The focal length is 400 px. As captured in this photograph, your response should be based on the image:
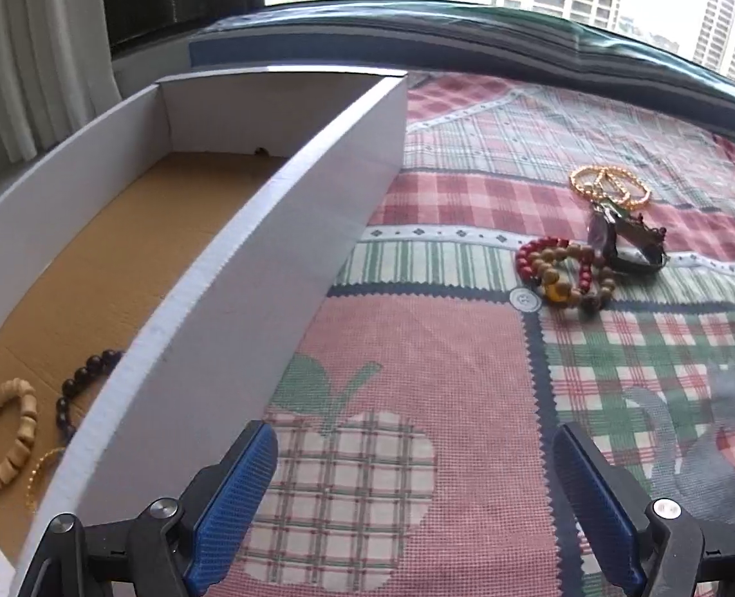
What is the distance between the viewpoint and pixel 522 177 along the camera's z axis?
1.216 ft

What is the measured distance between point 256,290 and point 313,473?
93 mm

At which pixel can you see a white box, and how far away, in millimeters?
(260, 255), 172 millimeters

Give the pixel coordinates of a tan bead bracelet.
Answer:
[4,445]

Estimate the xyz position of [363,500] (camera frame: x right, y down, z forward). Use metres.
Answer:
(-0.004, 0.096, 0.174)

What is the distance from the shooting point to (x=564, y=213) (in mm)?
330

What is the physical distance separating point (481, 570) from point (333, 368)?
137mm

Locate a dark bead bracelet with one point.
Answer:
(85, 379)

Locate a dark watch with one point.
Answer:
(627,246)

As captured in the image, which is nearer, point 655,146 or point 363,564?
point 363,564

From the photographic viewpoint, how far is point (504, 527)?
0.519 feet

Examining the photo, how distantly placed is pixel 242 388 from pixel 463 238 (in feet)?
0.66

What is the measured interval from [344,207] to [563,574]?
0.25 metres

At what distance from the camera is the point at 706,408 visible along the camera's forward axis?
0.608 feet

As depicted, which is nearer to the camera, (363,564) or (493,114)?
(363,564)

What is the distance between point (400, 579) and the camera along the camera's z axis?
0.14m

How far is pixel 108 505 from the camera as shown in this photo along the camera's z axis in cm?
9.6

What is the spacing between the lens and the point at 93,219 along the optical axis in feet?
1.16

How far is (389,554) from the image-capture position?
15.3 cm

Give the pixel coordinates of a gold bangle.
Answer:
(45, 469)

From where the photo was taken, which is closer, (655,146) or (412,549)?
(412,549)

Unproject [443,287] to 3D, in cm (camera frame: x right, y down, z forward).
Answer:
(5.1, -0.8, 26.8)
